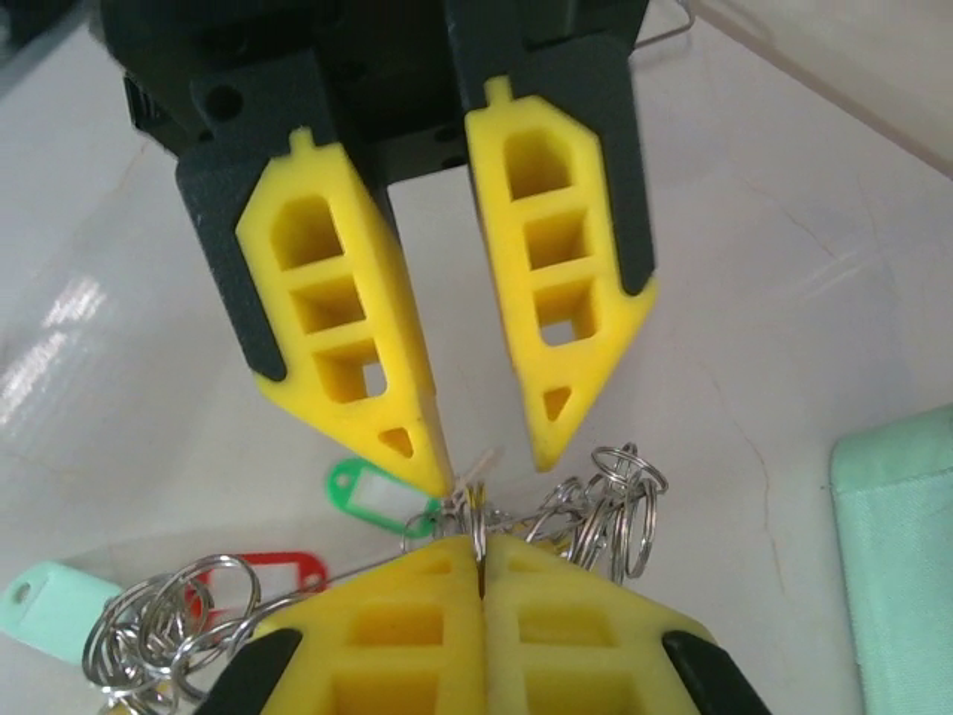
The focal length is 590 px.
Would the test x > width / 2 evaluate to true for the pale mint tag at (43, 598)? Format: JSON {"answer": "no"}
Counting items across the picture from one side, which side, left or right, should you count from for the pale mint tag at (43, 598) to be counted before the red tag at (285, 572)? Format: JSON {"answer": "left"}
